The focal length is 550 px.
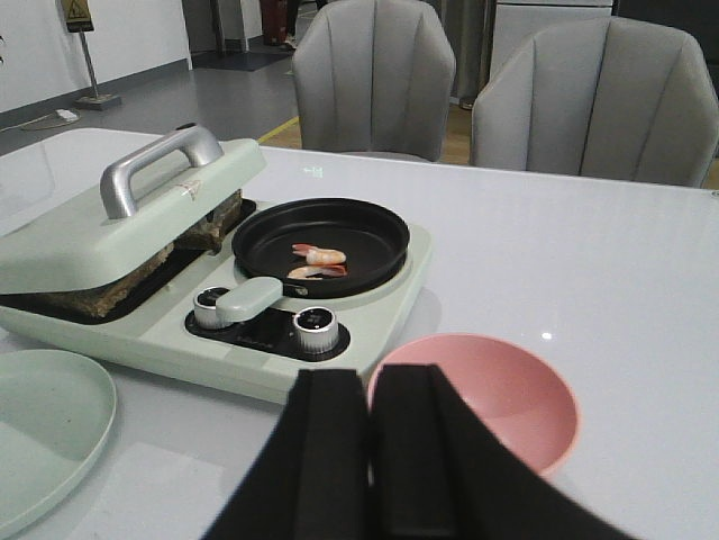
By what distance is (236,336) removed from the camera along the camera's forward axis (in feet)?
1.363

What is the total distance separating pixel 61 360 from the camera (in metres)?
0.458

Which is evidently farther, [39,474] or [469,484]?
[39,474]

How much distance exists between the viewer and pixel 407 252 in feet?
1.688

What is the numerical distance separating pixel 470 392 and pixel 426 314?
0.130 meters

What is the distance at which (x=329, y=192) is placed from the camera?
794 mm

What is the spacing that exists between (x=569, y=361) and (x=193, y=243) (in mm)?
356

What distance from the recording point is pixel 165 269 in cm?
50.3

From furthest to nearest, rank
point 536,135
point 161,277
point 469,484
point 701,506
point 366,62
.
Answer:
1. point 366,62
2. point 536,135
3. point 161,277
4. point 701,506
5. point 469,484

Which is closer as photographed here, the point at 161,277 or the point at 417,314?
the point at 161,277

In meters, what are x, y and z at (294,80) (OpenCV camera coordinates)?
(-0.186, -0.533, 1.678)

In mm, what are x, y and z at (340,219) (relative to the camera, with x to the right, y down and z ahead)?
(-16, -39, 580)

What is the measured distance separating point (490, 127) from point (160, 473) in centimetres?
102.4

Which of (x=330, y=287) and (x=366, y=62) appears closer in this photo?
(x=330, y=287)

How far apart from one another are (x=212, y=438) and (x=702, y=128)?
105.3 cm

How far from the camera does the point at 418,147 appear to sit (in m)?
1.757

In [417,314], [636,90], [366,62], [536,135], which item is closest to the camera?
[417,314]

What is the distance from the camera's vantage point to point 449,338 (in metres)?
0.420

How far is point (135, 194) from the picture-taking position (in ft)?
1.580

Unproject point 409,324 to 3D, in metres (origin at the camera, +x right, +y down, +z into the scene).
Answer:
(0.050, 0.064, 0.523)

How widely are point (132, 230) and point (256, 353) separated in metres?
0.134

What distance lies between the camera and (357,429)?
91 millimetres

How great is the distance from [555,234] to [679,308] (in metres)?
0.171
